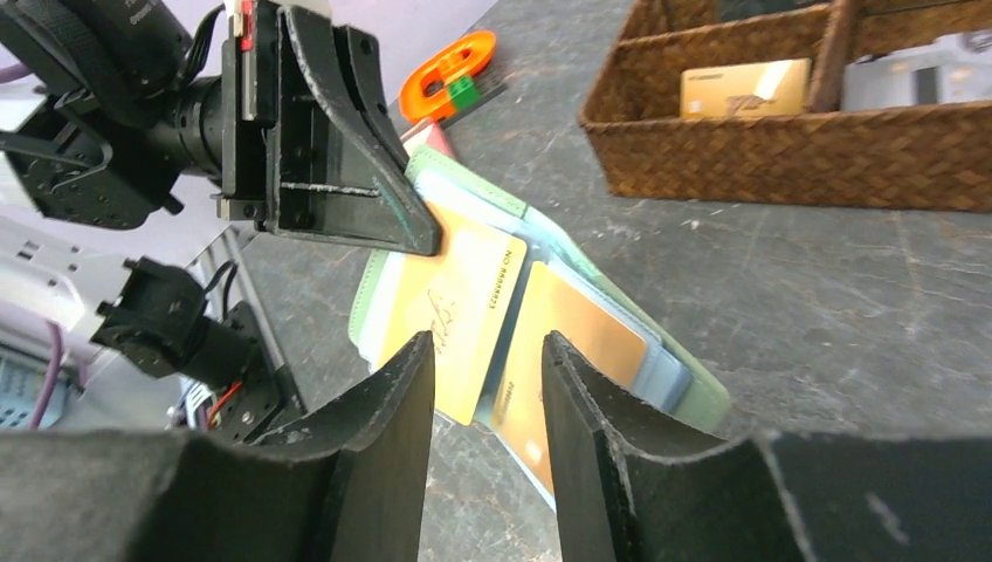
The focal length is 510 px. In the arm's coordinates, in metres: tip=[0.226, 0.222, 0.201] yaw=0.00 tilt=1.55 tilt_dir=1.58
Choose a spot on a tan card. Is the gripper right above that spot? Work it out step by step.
Tan card: pixel (742, 90)
Going straight down, the gripper lands at: (650, 497)
Error right in the picture ≈ 0.127 m
Error up in the picture ≈ 0.262 m
Picture right, in the arm's axes = (cos(yaw), sin(yaw)) = (cos(0.00), sin(0.00)) = (1.000, 0.000)
Picture up, in the arm's axes = (-sin(yaw), cos(yaw)) = (0.000, 1.000)
Move = error right × picture right + error up × picture up = 0.127 × (1.000, 0.000) + 0.262 × (0.000, 1.000) = (0.127, 0.262) m
New position = tip + move = (0.226, 0.222) + (0.127, 0.262) = (0.353, 0.484) m
Distance to move = √(0.127² + 0.262²) = 0.291 m
Lined up (within 0.02 m)? 0.291 ≥ 0.02, so no
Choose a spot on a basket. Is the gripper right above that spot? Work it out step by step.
Basket: pixel (894, 158)
Going straight down, the gripper lands at: (650, 497)
Error right in the picture ≈ 0.174 m
Error up in the picture ≈ 0.144 m
Picture right, in the arm's axes = (cos(yaw), sin(yaw)) = (cos(0.00), sin(0.00)) = (1.000, 0.000)
Picture up, in the arm's axes = (-sin(yaw), cos(yaw)) = (0.000, 1.000)
Move = error right × picture right + error up × picture up = 0.174 × (1.000, 0.000) + 0.144 × (0.000, 1.000) = (0.174, 0.144) m
New position = tip + move = (0.226, 0.222) + (0.174, 0.144) = (0.400, 0.366) m
Distance to move = √(0.174² + 0.144²) = 0.226 m
Lined up (within 0.02 m)? 0.226 ≥ 0.02, so no
